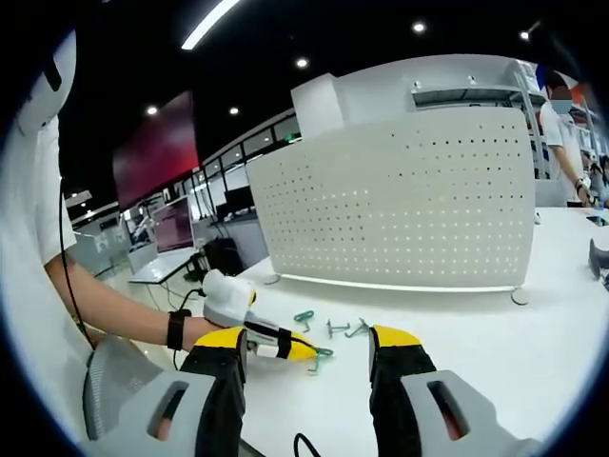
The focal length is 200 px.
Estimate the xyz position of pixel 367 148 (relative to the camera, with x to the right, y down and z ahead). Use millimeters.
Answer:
(119, -173, 360)

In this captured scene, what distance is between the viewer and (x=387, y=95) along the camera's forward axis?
2086 mm

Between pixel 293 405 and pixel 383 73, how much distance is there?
3237mm

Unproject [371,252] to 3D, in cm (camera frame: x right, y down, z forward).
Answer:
(14.4, 3.9, 43.8)

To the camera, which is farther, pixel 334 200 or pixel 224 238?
pixel 224 238

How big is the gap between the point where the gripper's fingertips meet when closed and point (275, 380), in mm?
232

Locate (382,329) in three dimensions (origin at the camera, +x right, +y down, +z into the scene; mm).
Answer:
(40, 51, 95)

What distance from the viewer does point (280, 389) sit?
24.1 cm

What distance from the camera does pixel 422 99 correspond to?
1.606 meters

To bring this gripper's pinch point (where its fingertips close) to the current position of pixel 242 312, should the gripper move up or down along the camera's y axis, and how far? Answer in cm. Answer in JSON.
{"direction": "down", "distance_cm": 5.1}

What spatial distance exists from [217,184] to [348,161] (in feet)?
18.888

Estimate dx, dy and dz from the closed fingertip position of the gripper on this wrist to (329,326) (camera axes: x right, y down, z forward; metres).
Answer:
(0.030, 0.114, 0.220)

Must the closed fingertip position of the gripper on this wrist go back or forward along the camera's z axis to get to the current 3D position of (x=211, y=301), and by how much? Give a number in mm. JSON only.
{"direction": "forward", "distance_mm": 117}

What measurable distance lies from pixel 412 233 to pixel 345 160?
0.204m

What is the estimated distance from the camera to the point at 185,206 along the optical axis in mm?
749

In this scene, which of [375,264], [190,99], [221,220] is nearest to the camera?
[375,264]

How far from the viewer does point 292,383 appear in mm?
251

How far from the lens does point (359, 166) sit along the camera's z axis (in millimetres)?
384

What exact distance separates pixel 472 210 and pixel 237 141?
16.876 ft

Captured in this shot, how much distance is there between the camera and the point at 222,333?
0.092 meters

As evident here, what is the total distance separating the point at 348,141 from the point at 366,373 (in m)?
0.422

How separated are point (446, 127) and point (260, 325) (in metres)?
0.472

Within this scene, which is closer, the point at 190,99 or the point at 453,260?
the point at 453,260

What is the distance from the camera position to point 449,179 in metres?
0.291

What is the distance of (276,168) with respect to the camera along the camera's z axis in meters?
0.503

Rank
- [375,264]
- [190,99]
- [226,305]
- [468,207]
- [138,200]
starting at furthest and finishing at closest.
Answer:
[138,200], [190,99], [375,264], [468,207], [226,305]

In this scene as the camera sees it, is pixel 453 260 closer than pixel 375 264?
Yes
